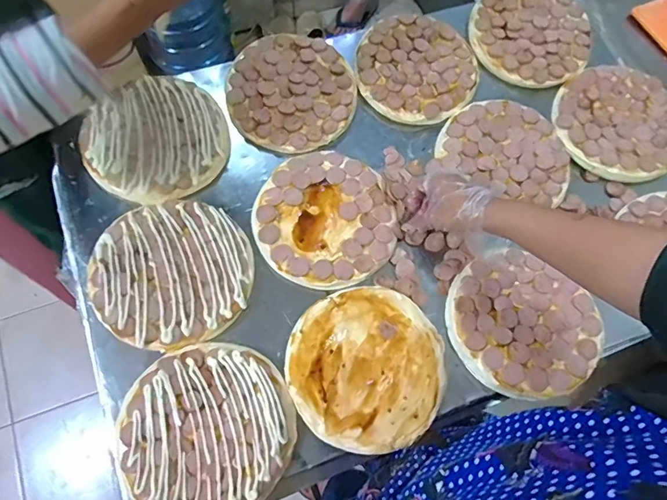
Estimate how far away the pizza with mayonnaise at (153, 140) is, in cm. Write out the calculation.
Opposite edges: (77, 139), (231, 139)
Physical span: about 22.2 cm
Span in the image = 231 - 77 = 154 px
Focal length: about 450 px
Distance = focal length * physical span / span in the image = 450 * 22.2 / 154 = 64.9 cm
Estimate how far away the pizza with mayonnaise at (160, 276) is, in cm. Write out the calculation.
Opposite edges: (86, 276), (254, 276)
Physical span: about 21.8 cm
Span in the image = 254 - 86 = 168 px
Distance = focal length * physical span / span in the image = 450 * 21.8 / 168 = 58.4 cm
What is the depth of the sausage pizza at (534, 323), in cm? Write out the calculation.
Opposite edges: (445, 323), (603, 324)
Physical span: about 20.8 cm
Span in the image = sqrt((603 - 445)^2 + (324 - 323)^2) = 158 px
Distance = focal length * physical span / span in the image = 450 * 20.8 / 158 = 59.2 cm
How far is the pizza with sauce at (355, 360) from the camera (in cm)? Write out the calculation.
Opposite edges: (364, 286), (364, 454)
Physical span: about 21.0 cm
Span in the image = 454 - 286 = 168 px
Distance = focal length * physical span / span in the image = 450 * 21.0 / 168 = 56.2 cm
